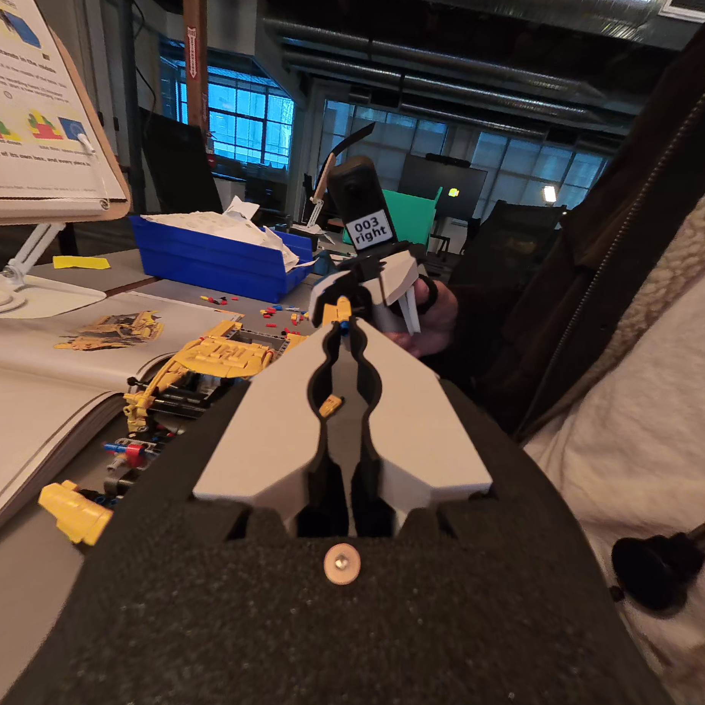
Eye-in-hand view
Query: Say whether the open instruction booklet at x=63, y=361 is located less than 16 cm from the camera that shot this.
Result: no
Query: What's the camera's distance to the yellow car model at x=221, y=353?
Result: I'd estimate 26.6 cm.
Query: Given 70 cm, is the blue bin at x=221, y=258 nearer the camera than that?
Result: yes
